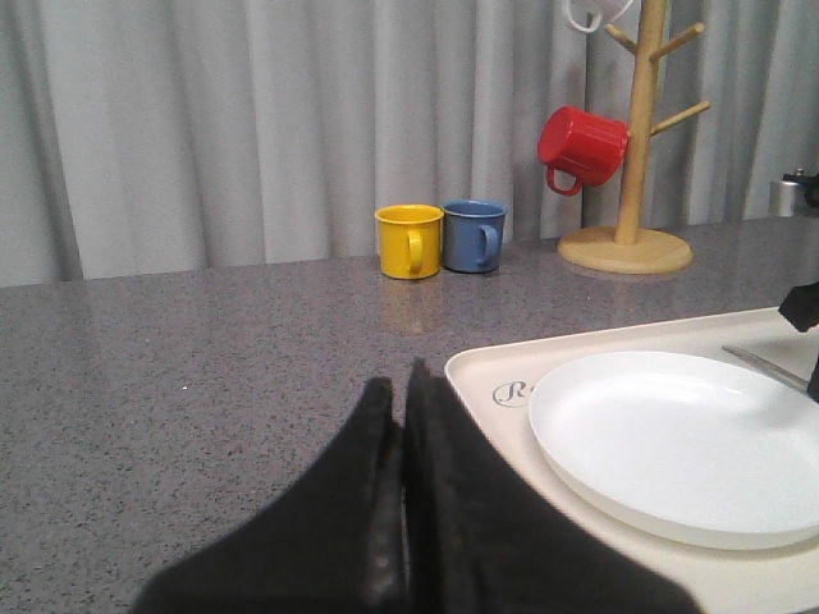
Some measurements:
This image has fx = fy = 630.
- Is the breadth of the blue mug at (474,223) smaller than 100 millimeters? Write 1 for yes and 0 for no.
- 1
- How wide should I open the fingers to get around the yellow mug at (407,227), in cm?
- Somewhere near 6.7 centimeters.
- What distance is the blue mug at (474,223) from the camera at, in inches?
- Roughly 27.0 inches from the viewpoint.
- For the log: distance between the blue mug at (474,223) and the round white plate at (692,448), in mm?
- About 353 millimeters, straight-line.
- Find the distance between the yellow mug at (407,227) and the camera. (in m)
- I'd say 0.665 meters.
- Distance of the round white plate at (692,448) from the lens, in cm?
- It's roughly 39.2 centimeters from the lens.
